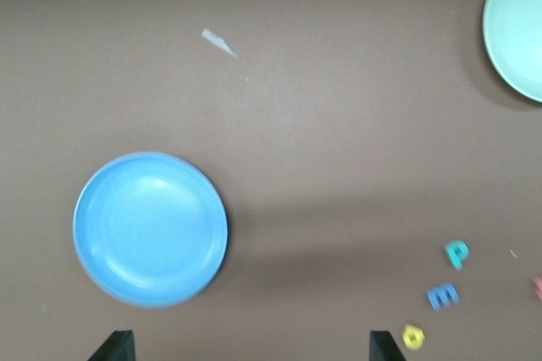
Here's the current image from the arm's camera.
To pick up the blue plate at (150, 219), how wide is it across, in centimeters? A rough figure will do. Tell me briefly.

The real-world width of the blue plate at (150, 219) is close to 20 cm.

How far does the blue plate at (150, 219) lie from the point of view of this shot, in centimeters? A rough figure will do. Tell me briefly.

The range from the camera to the blue plate at (150, 219) is 52 cm.

